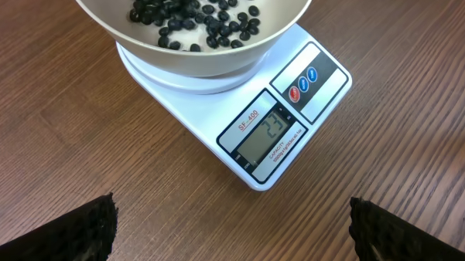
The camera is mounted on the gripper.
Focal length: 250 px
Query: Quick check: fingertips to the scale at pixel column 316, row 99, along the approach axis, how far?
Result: Something like 6.1 in.
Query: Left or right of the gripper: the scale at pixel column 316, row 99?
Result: From what I can see, right.
